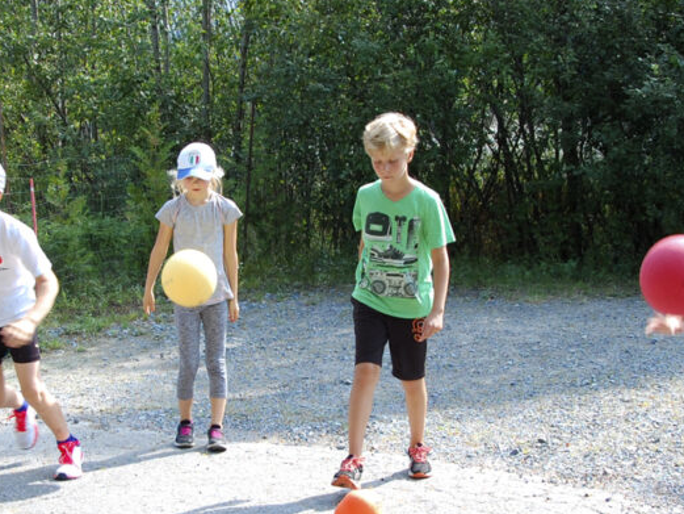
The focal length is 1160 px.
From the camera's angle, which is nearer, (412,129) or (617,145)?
(412,129)

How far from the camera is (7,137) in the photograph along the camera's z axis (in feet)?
62.3

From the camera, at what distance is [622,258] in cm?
1374

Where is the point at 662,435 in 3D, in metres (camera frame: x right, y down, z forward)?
(1.94, 1.09, 7.12)

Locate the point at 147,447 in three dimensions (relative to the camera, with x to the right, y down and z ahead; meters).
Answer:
(-1.21, 1.18, 7.09)

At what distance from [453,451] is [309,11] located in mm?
8142

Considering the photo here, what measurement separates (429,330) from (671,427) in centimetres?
213

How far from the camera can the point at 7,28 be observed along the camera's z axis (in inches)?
691

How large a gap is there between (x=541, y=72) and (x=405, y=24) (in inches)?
66.3

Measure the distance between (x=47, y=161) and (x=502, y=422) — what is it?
30.8 feet

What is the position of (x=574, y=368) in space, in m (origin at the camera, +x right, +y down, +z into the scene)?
(1.80, 0.87, 9.08)

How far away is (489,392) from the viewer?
8.40m

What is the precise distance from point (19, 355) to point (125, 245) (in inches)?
281

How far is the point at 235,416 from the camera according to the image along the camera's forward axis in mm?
7896

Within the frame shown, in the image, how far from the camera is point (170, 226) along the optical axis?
6.94 m

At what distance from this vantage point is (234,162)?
14823 mm

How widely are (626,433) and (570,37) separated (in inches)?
275

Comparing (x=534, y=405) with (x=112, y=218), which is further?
(x=112, y=218)

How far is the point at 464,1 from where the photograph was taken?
13566mm

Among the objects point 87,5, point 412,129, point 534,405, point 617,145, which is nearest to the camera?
point 412,129

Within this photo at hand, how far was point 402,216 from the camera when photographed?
6057 millimetres

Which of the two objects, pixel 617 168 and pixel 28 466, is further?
pixel 617 168

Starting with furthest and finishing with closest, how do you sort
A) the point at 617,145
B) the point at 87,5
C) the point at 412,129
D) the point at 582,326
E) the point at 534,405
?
the point at 87,5, the point at 617,145, the point at 582,326, the point at 534,405, the point at 412,129
